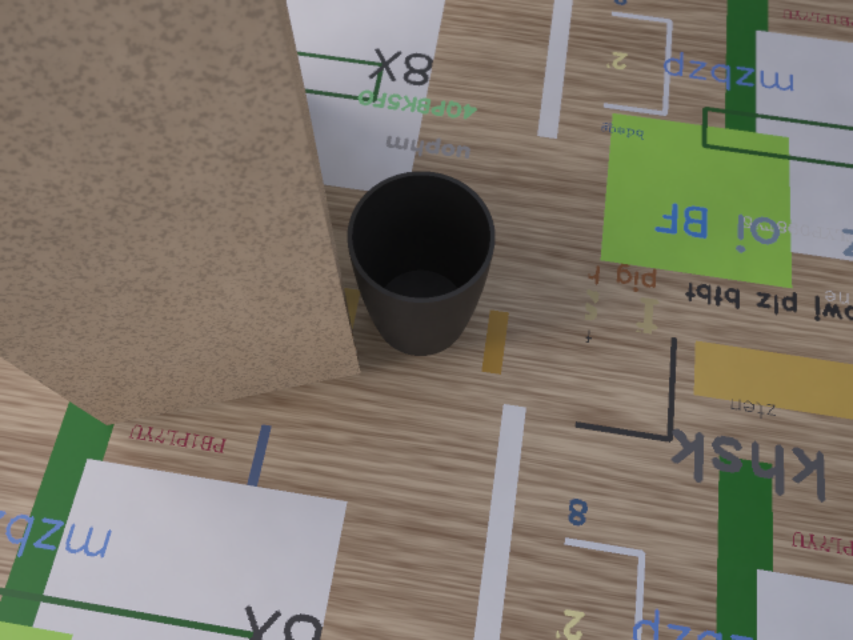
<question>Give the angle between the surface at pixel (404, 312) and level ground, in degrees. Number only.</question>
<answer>89</answer>
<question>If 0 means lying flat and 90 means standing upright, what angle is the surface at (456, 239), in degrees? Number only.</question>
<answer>85</answer>
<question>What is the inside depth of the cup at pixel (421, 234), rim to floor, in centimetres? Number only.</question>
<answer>6.1</answer>
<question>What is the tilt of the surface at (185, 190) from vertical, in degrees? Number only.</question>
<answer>0</answer>
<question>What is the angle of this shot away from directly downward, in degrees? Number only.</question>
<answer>22</answer>
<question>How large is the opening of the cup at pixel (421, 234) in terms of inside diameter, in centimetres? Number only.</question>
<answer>4.3</answer>
